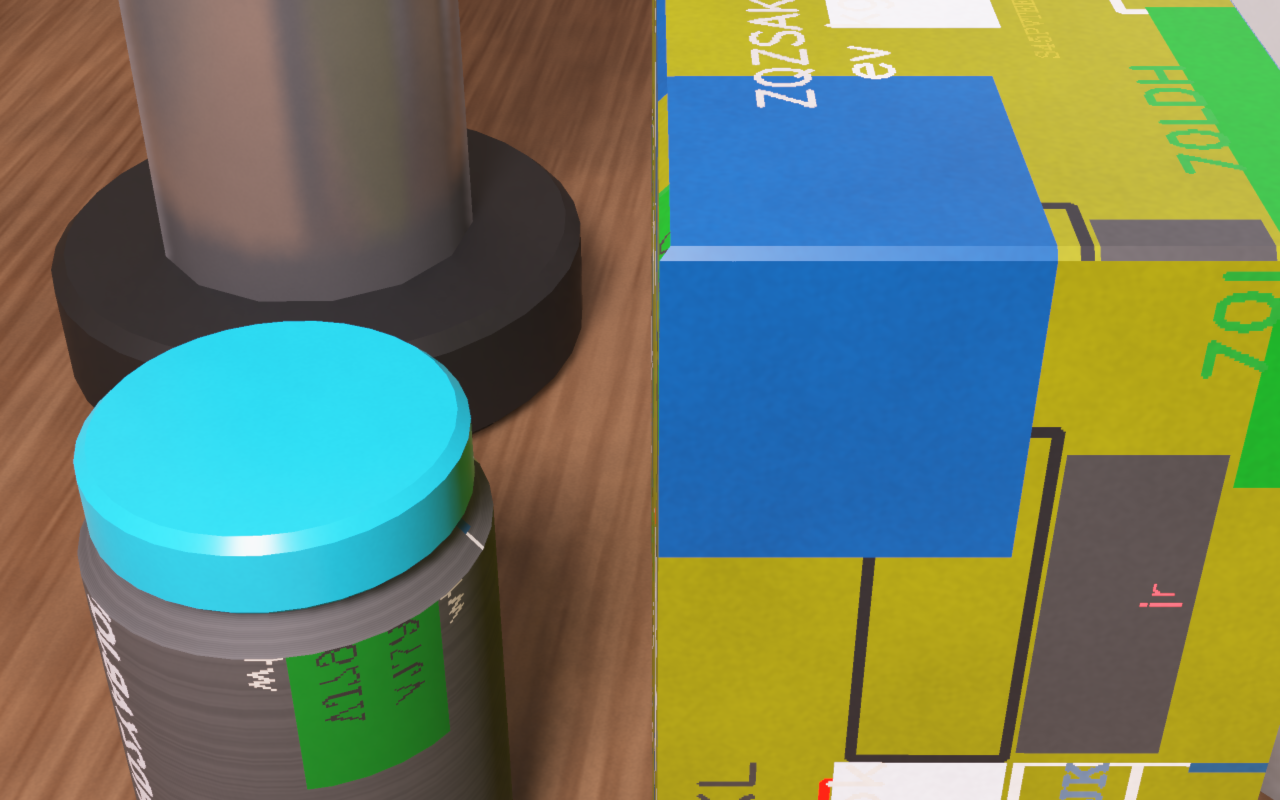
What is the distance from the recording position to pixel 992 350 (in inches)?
5.13

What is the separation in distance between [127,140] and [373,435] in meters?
0.363

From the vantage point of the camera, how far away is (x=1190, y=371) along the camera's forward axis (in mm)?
131

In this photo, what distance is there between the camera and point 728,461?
0.447 ft

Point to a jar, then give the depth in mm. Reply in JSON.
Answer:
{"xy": [295, 571], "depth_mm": 255}

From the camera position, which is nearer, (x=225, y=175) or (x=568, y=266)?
(x=225, y=175)

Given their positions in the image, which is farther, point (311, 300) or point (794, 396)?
point (311, 300)

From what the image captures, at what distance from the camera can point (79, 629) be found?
39.4 cm

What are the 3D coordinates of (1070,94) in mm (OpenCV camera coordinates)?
(36, -26, 147)

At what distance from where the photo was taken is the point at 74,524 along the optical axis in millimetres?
425

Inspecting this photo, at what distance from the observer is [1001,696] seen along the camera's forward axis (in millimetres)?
151

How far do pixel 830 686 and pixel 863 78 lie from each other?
0.173 feet

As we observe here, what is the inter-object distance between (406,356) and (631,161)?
30.2 centimetres

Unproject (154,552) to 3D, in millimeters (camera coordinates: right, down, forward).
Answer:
(-71, 22, 255)

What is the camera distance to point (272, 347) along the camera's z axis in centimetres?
29.3

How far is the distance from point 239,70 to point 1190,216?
31.5 centimetres

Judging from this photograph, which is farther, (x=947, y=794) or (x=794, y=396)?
(x=947, y=794)

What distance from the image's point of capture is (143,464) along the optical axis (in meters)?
0.266
